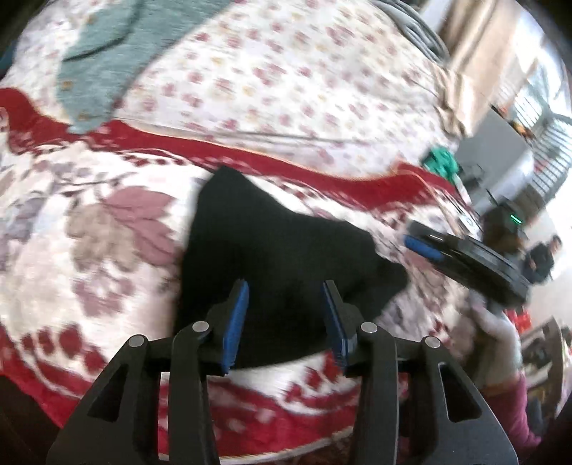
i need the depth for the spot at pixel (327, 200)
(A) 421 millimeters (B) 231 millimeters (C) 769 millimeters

A

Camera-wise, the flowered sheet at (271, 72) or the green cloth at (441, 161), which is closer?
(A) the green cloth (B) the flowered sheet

B

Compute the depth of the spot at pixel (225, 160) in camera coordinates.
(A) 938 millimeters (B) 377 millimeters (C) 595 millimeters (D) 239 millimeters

B

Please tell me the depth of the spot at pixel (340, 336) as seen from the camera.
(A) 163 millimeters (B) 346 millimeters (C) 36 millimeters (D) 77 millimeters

D

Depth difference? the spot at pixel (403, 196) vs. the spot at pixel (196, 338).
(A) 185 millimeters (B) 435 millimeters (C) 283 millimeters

B

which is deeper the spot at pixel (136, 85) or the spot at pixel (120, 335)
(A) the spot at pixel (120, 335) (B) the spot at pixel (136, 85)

B

